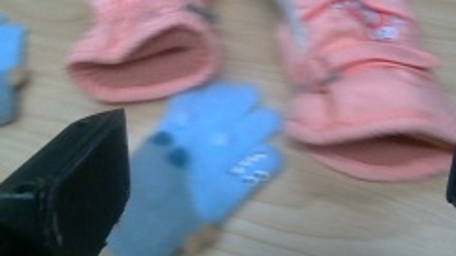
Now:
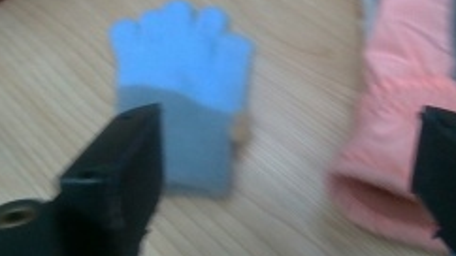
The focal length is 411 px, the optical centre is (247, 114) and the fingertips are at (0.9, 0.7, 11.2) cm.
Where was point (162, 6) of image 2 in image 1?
out of view
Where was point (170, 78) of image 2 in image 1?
out of view
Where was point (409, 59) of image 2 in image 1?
out of view
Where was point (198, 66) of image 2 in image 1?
out of view
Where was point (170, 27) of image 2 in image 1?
out of view
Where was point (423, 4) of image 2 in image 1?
out of view
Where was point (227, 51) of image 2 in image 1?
[0, 36]
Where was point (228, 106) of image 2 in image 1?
[5, 66]
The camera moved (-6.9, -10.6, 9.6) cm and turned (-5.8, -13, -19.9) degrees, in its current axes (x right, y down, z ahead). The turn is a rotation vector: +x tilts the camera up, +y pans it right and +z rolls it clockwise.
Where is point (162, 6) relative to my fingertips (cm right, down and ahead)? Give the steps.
In image 1: out of view, so can't triangulate
Estimated depth ≈ 27.4 cm
Right of the camera = (x - centre x) × depth / focal length = (162 - 247) × 27.4 / 411 = -5.7 cm
Down from the camera = (y - centre y) × depth / focal length = (6 - 114) × 27.4 / 411 = -7.2 cm
From the fingertips = (right, down, depth) - fingertips = (-5.7, -7.2, 27.4) - (0.9, 0.7, 11.2) = (-6.6, -7.9, 16.2) cm
If I closed now, would that point be between the fingertips? no
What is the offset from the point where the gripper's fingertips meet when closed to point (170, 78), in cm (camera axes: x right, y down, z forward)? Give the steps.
In image 1: out of view, so can't triangulate
Estimated depth ≈ 23.0 cm
Right of the camera = (x - centre x) × depth / focal length = (170 - 247) × 23.0 / 411 = -4.3 cm
Down from the camera = (y - centre y) × depth / focal length = (78 - 114) × 23.0 / 411 = -2.0 cm
From the fingertips = (right, down, depth) - fingertips = (-4.3, -2.0, 23.0) - (0.9, 0.7, 11.2) = (-5.2, -2.7, 11.8) cm
If I closed now, would that point be between the fingertips? no
